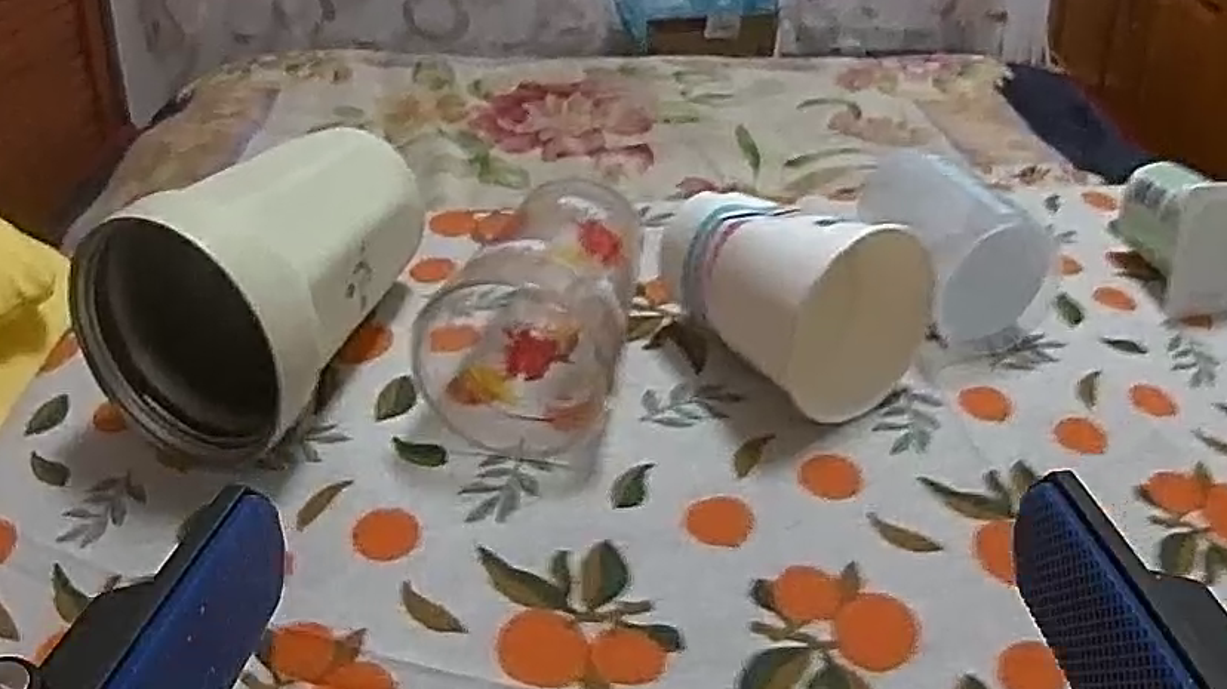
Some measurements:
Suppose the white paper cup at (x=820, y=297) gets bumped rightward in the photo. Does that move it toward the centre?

No

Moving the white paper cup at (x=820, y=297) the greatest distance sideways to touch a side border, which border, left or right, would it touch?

Left

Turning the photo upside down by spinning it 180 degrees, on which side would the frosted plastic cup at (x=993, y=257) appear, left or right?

Left

